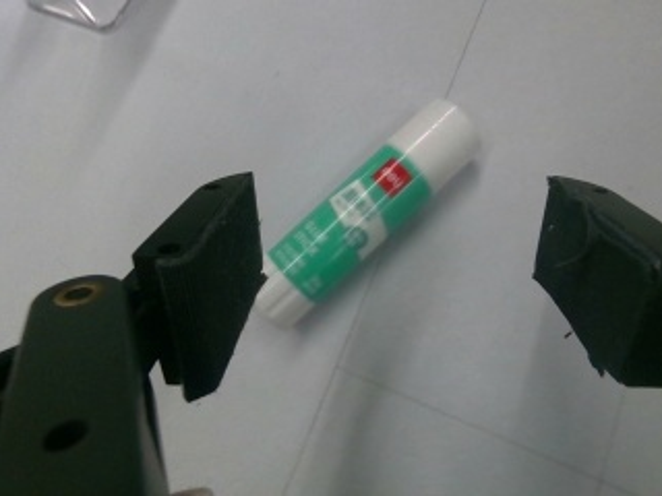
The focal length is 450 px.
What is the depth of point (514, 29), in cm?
18.4
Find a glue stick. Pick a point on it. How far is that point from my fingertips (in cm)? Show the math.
Where the fingertips would meet: at (390, 228), depth ~ 10.8 cm
Glue stick: at (363, 213), depth ~ 14.9 cm
Ahead = object depth - fingertip depth = 14.9 - 10.8 = 4.1 cm
Right of the fingertips ~ -0.7 cm
Down from the fingertips ~ -0.7 cm
Distance = sqrt(ahead**2 + right**2 + down**2) = sqrt(4.1**2 + (-0.7)**2 + (-0.7)**2) = 4.2 cm
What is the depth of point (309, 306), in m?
0.155
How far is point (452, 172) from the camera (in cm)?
15.9
